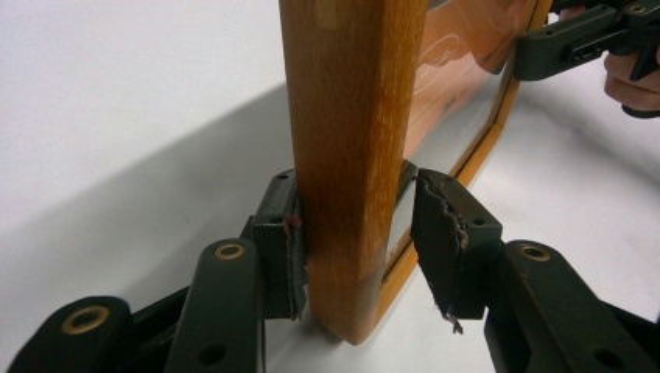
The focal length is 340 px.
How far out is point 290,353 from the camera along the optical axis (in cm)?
11.8

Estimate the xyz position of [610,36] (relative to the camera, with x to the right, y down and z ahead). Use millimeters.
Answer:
(123, -66, 147)

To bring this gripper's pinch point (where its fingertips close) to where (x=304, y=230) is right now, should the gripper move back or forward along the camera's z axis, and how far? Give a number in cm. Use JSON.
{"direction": "back", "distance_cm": 2.6}

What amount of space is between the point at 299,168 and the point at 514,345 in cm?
5.5

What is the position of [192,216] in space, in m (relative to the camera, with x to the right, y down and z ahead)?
(-0.054, 0.012, 0.132)

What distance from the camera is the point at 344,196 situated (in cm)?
7.2

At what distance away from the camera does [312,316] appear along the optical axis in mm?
127

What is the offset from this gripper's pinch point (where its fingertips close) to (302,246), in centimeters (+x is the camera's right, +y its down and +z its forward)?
(-1.7, 0.8, -2.6)

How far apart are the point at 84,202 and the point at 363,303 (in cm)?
10.5

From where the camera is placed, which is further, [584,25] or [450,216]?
[584,25]

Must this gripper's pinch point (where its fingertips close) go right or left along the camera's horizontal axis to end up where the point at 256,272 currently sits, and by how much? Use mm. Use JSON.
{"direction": "left", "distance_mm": 24}

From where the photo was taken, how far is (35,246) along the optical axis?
0.11m

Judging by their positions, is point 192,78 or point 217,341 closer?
point 217,341

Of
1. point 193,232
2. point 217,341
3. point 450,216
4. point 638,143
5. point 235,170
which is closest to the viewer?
point 217,341

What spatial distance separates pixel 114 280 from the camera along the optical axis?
0.11 metres

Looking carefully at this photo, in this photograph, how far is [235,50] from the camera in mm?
188

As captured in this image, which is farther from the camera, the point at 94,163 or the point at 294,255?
the point at 94,163

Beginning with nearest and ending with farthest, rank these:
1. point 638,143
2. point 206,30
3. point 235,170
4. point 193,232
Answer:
point 193,232 < point 235,170 < point 206,30 < point 638,143

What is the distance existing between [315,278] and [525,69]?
146 mm

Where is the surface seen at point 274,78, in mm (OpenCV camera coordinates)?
(-31, -60, 187)

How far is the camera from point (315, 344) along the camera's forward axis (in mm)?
122

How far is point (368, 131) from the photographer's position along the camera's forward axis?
60mm

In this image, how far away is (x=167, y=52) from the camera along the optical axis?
0.17m

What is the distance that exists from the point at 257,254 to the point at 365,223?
0.02 meters

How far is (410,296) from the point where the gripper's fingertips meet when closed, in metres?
0.06

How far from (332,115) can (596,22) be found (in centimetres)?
15.2

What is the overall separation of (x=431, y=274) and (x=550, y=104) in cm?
26.2
